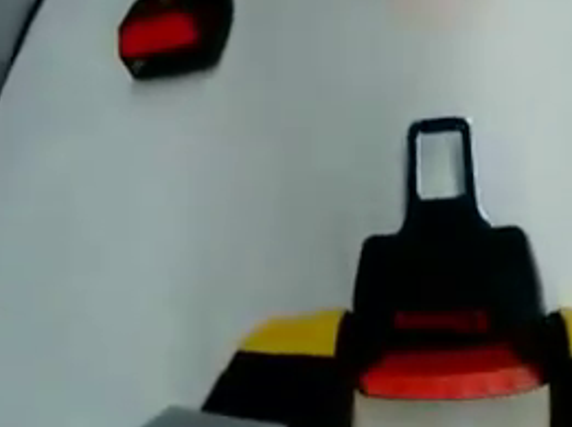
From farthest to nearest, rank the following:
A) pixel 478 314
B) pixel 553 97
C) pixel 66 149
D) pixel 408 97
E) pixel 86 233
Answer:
pixel 66 149 → pixel 86 233 → pixel 408 97 → pixel 553 97 → pixel 478 314

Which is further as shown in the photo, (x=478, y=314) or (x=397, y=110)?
(x=397, y=110)

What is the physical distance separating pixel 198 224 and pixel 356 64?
8.8cm

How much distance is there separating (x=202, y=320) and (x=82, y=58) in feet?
0.595

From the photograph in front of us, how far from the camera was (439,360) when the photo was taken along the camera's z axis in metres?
0.102

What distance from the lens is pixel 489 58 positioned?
0.153m

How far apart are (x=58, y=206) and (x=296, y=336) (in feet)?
0.526

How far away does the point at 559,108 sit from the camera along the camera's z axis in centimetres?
13.6

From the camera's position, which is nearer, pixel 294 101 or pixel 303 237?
pixel 303 237

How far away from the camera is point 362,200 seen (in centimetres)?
15.3

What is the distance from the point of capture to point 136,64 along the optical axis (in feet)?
0.664

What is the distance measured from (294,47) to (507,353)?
14.9 cm

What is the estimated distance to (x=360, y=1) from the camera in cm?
18.8

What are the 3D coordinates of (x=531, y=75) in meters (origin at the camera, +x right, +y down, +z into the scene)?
(0.088, -0.049, 0.144)

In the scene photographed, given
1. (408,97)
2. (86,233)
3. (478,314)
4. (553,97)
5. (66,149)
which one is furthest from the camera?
(66,149)

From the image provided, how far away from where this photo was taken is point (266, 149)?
175mm

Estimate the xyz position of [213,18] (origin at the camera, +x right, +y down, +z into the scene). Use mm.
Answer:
(-36, -83, 192)

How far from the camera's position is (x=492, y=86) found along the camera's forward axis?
14.9cm

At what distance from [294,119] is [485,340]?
0.361 feet

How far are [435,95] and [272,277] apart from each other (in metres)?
0.087

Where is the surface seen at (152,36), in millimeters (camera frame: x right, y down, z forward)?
(-63, -72, 189)

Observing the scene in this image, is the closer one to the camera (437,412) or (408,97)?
(437,412)

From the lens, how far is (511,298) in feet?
0.338
